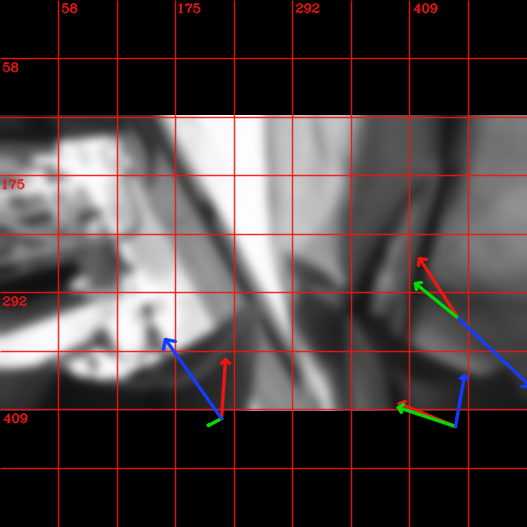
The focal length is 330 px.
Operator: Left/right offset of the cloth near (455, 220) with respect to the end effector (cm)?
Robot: right by 5.1 centimeters
